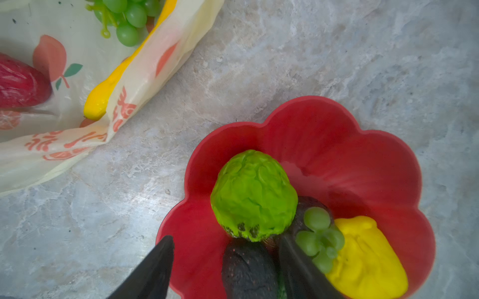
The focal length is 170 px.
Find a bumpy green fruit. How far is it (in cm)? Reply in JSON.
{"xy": [253, 194], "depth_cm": 12.3}
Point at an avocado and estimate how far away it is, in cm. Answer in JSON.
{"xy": [248, 271], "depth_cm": 15.5}
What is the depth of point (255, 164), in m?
0.139
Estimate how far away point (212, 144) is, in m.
0.144
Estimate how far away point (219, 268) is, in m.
0.186
